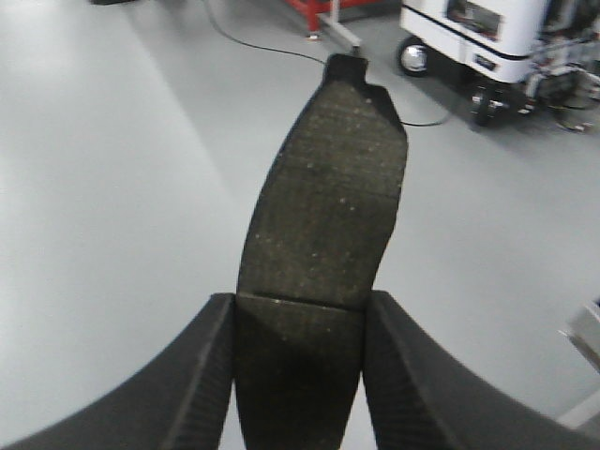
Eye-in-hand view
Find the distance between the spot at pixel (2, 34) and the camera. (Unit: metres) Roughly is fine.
It's 2.70 metres away.
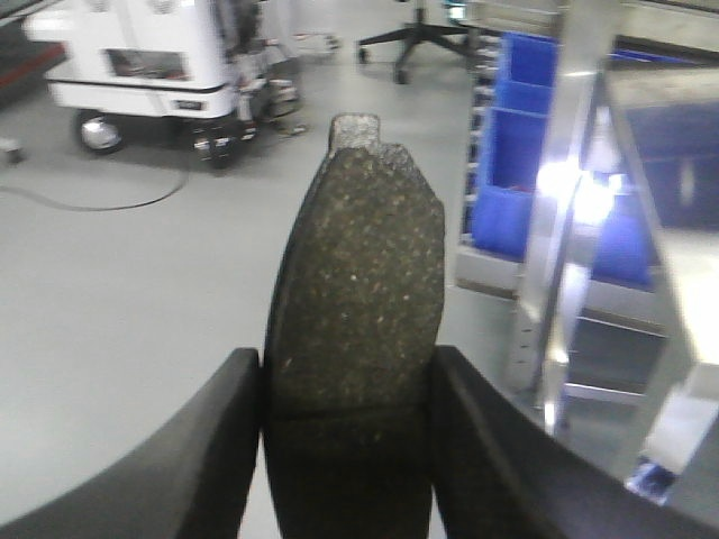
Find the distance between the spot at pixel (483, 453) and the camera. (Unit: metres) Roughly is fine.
It's 0.08 metres away.
